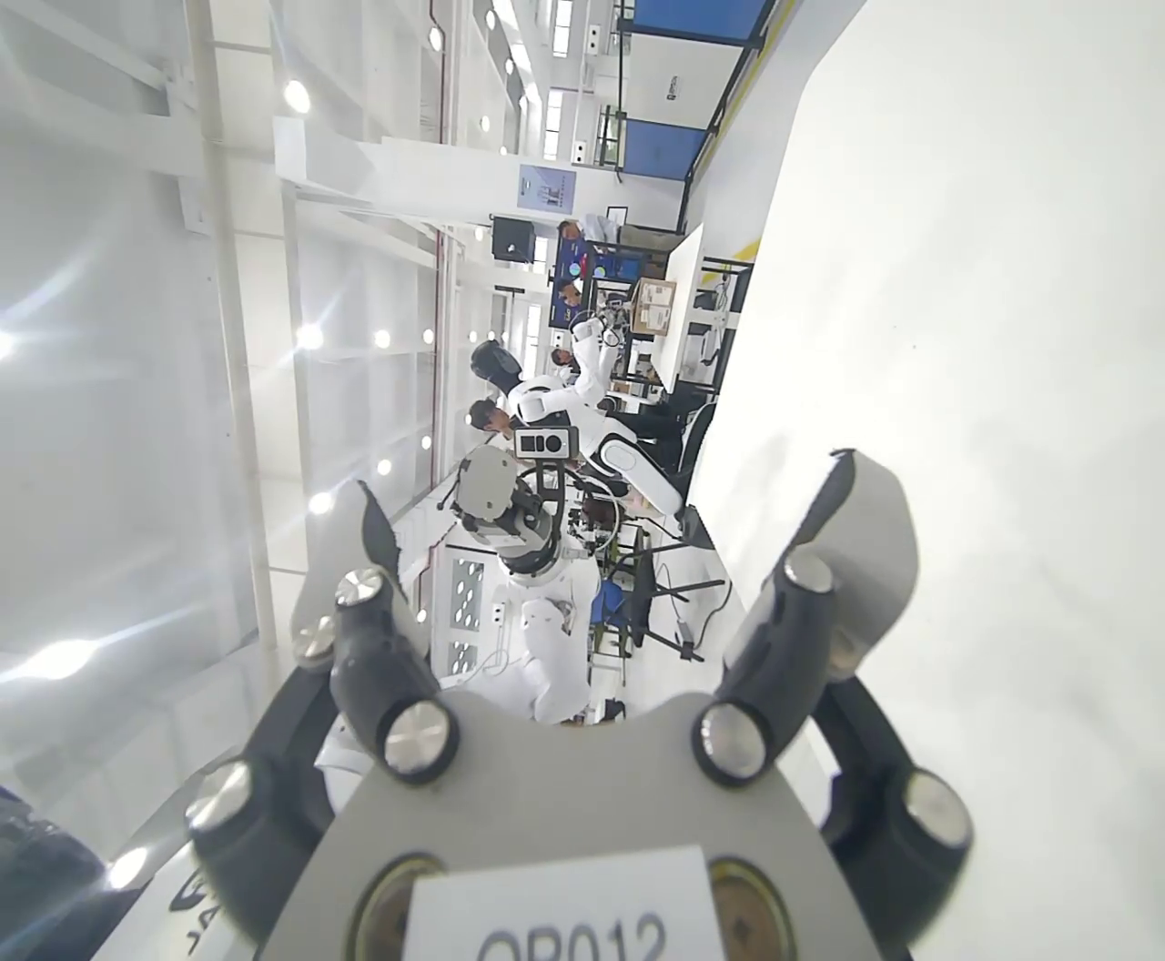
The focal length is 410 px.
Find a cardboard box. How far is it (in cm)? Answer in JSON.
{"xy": [653, 298], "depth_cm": 176.6}
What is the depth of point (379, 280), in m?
4.367
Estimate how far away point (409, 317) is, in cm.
498.2
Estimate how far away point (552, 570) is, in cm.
41.6
